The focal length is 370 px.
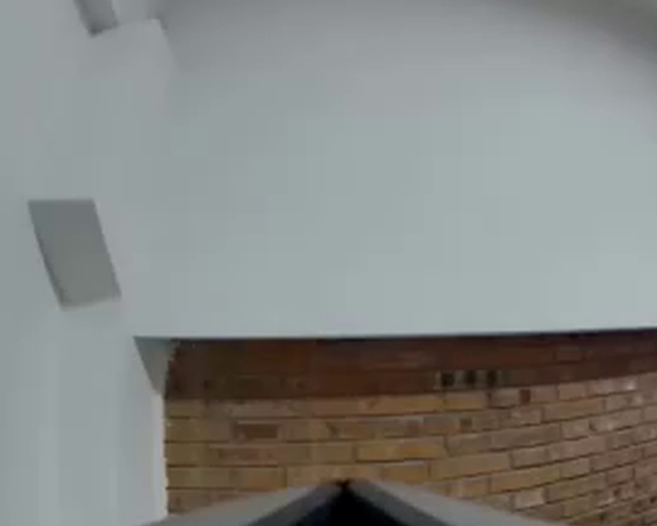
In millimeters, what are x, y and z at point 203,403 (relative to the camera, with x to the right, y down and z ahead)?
(-312, 342, 834)

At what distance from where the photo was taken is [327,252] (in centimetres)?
82.6

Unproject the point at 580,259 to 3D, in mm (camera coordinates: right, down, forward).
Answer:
(688, -24, 887)

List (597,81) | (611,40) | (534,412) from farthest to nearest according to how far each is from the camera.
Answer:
(611,40), (597,81), (534,412)

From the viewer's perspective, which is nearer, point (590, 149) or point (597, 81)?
point (590, 149)

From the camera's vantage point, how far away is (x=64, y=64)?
0.665m

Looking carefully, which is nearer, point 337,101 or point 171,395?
point 171,395

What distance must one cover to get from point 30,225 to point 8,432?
383mm

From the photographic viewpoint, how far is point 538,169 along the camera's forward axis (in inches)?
38.12

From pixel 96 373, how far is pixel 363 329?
22.45 inches

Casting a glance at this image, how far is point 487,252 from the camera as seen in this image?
863 millimetres

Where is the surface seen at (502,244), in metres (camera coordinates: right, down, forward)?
(0.438, -0.052, 0.875)

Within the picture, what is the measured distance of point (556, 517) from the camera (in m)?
0.788

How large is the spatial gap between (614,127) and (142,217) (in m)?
1.507

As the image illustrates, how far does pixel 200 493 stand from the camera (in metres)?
0.756

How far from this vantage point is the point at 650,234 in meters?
0.948

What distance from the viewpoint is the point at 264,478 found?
0.784m

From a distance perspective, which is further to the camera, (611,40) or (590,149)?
(611,40)

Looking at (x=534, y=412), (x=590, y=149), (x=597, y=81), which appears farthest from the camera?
(x=597, y=81)

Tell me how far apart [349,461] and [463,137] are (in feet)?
3.000

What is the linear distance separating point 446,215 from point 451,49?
24.72 inches

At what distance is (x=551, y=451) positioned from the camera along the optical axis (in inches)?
33.62

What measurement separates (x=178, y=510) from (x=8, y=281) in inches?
25.37
